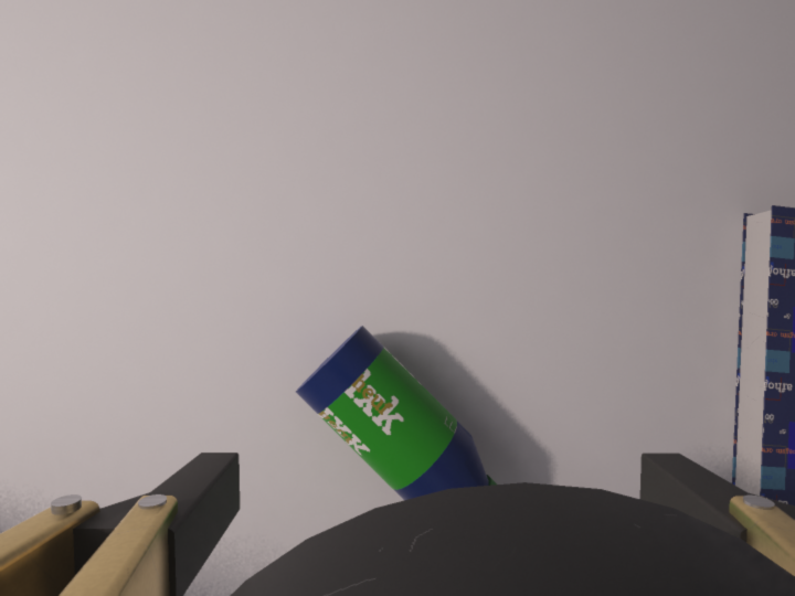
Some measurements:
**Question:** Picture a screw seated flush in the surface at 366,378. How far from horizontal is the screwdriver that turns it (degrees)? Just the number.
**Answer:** 73

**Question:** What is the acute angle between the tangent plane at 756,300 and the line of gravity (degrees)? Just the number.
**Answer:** 0

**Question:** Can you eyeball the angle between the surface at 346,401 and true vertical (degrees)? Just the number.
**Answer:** 72

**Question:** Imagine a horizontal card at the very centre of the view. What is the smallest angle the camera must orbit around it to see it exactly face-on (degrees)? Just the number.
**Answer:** 7

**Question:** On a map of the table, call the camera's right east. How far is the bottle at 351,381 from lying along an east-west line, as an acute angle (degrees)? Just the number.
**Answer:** 45

